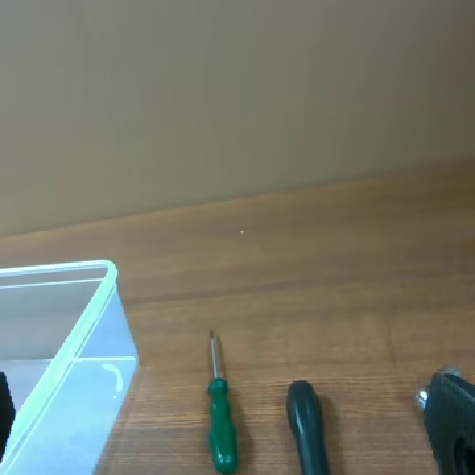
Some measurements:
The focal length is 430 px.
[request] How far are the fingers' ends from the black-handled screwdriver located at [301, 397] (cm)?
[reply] Looks like 21.6 cm.
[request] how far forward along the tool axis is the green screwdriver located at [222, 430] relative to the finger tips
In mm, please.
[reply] About 131 mm, forward only.
